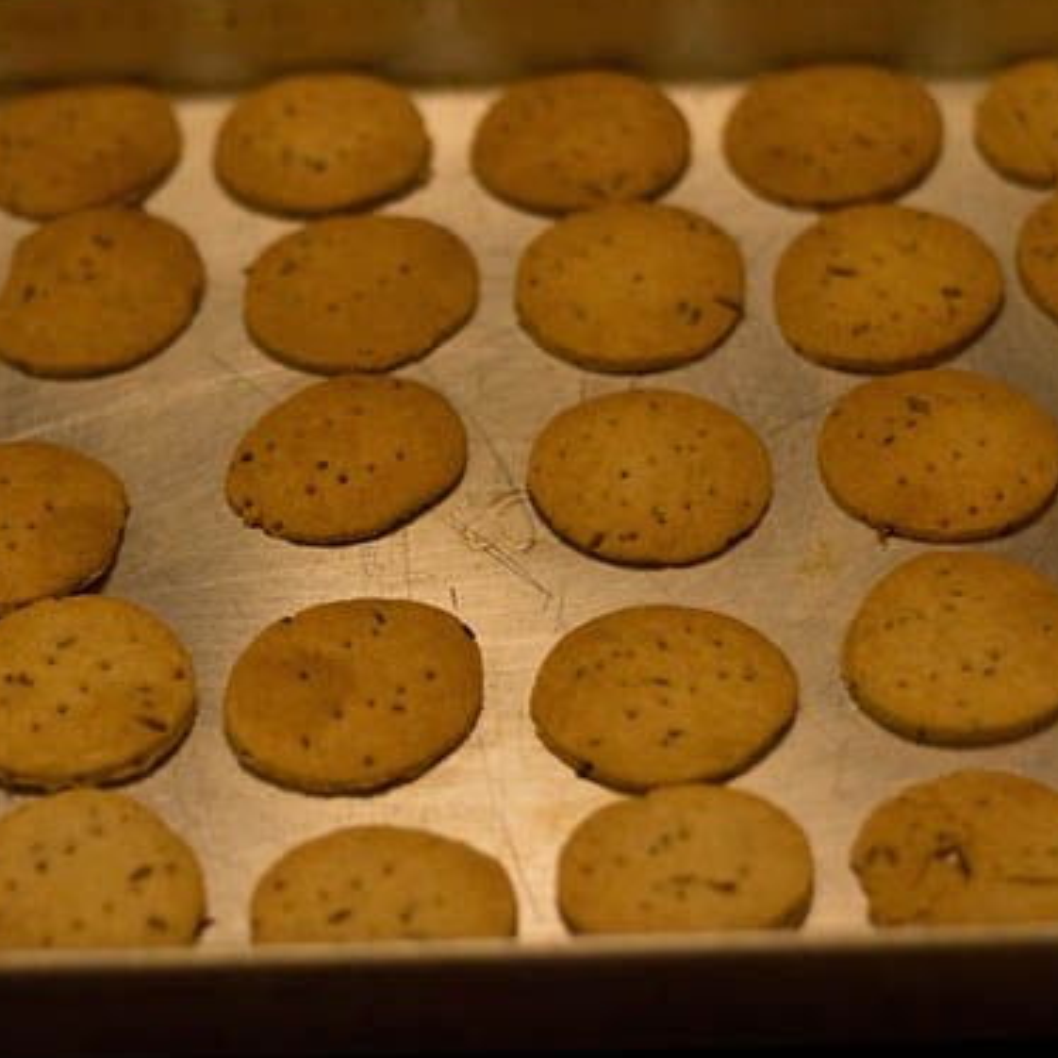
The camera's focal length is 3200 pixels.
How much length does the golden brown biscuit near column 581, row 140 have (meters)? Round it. about 0.05 m
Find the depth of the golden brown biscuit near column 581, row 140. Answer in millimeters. about 717 mm
